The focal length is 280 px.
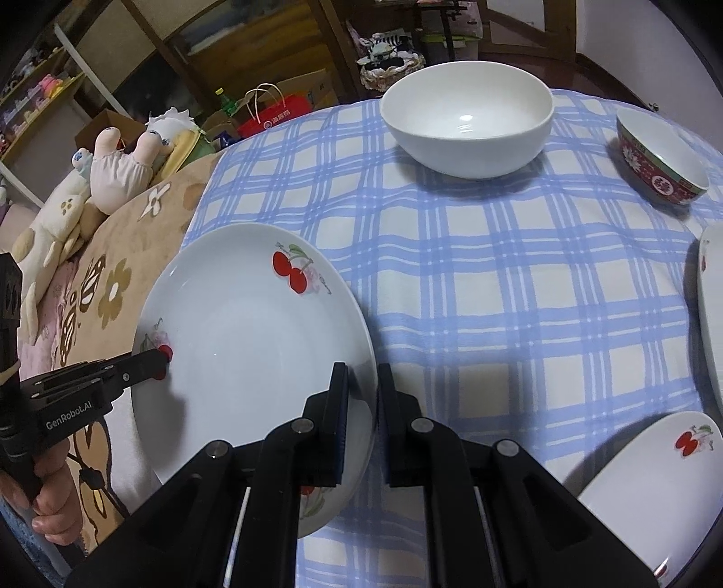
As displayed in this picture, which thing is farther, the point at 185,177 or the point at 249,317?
the point at 185,177

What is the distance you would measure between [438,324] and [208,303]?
0.154 meters

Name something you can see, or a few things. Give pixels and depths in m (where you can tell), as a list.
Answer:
- red patterned bowl [657, 164]
- large white cherry-print plate [253, 353]: 0.162 m
- blue checked tablecloth [497, 294]: 0.153 m
- white bowl [467, 120]: 0.199 m

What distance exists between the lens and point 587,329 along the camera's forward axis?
124mm

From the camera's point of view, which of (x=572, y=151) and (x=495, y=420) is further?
(x=572, y=151)

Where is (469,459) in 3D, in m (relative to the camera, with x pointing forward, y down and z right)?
(0.067, 0.047, 0.032)

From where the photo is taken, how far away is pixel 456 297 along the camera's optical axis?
16.1 cm

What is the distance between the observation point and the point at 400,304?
165mm

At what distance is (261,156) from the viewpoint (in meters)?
0.287

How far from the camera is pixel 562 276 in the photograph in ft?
0.460

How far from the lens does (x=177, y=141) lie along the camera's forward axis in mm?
546

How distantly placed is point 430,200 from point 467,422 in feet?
0.510

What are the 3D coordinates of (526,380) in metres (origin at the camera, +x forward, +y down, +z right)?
(0.129, 0.044, 0.091)

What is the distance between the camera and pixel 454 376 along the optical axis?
5.64 inches

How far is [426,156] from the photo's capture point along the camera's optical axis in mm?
168

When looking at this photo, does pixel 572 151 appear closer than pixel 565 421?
No

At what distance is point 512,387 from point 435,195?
0.147 metres

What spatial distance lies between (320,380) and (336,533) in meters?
0.101
